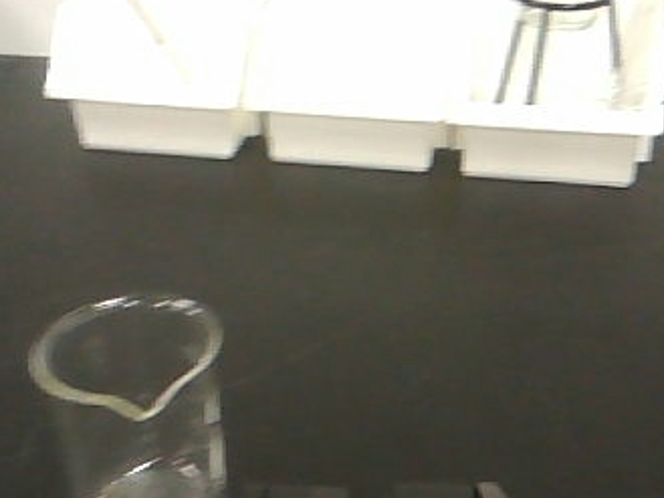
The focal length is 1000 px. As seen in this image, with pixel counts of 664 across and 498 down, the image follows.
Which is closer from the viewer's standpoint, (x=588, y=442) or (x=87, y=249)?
(x=588, y=442)

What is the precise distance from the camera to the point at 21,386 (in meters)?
0.55

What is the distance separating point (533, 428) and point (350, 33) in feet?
1.67

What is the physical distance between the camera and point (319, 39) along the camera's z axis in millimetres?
858

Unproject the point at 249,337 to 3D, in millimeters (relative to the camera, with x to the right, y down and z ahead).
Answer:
(-49, 53, 586)

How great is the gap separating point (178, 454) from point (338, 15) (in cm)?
59.1

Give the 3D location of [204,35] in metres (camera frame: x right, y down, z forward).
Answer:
(-0.115, -0.195, 0.925)

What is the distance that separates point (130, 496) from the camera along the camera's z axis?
1.375 ft

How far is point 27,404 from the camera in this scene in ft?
1.76

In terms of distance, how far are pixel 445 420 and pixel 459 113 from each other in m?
0.29

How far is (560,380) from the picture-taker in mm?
545

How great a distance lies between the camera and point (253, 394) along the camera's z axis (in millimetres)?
540

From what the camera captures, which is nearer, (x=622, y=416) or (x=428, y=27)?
(x=622, y=416)

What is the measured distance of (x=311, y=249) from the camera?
26.79 inches

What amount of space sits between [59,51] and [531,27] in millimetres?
365

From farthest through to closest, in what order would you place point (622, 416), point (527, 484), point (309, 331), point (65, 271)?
point (65, 271) > point (309, 331) > point (622, 416) > point (527, 484)

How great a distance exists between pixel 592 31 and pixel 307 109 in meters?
0.23

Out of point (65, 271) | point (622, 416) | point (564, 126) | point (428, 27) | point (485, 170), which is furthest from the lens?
point (428, 27)

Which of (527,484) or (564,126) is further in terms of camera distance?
(564,126)

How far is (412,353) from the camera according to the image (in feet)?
1.87

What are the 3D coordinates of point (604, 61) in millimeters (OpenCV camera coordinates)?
(215, -148, 787)

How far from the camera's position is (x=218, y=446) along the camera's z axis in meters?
0.45

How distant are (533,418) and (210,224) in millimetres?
294
